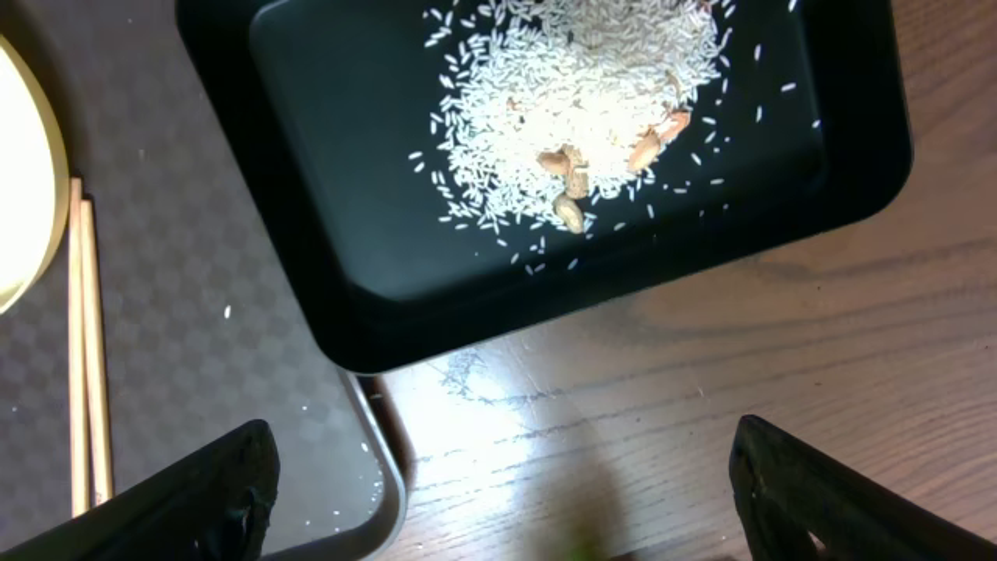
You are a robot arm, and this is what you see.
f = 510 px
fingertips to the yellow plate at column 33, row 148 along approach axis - 17.1 cm
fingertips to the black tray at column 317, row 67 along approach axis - 18.7 cm
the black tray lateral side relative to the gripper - left
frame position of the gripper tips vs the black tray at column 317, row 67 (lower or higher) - lower
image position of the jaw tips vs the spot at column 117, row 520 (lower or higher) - higher
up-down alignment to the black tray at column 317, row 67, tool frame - 6.3 cm up
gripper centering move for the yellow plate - 22.2 cm to the left and 2.8 cm up
